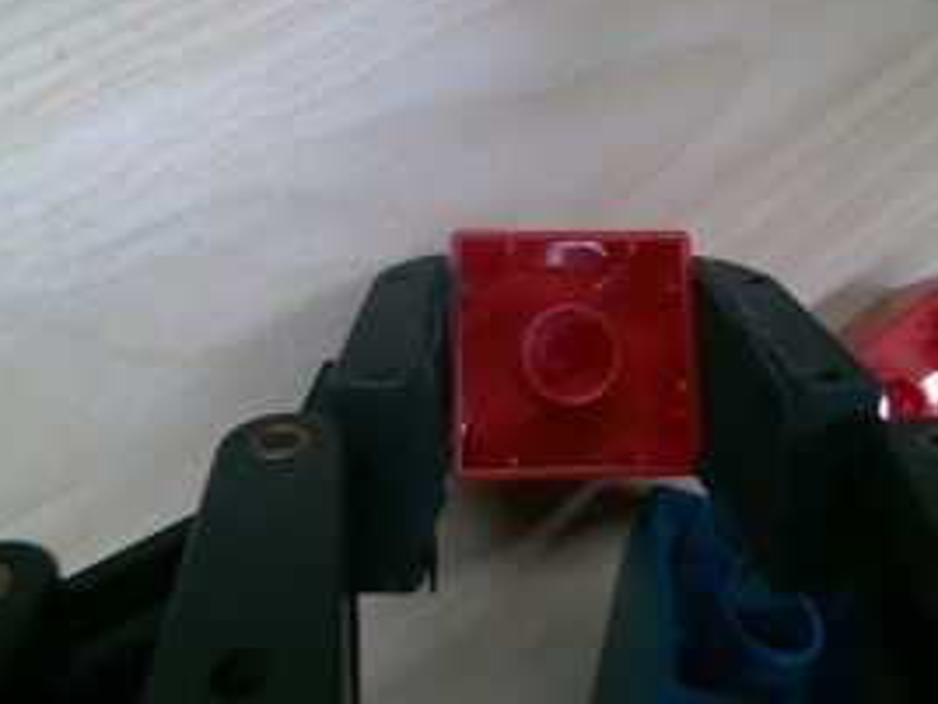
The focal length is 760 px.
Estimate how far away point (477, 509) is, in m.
0.116
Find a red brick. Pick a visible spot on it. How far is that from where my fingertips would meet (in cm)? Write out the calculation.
Where the fingertips would meet: at (568, 334), depth ≈ 11.4 cm
Red brick: at (568, 380), depth ≈ 9.2 cm
Ahead = object depth - fingertip depth = 9.2 - 11.4 = -2.2 cm
Right of the fingertips ≈ -0.2 cm
Down from the fingertips ≈ 0.4 cm
Straight-line distance = sqrt(ahead^2 + right^2 + down^2) = sqrt((-2.2)^2 + (-0.2)^2 + 0.4^2) = 2.2 cm
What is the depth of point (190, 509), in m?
0.114
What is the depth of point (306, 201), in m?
0.124
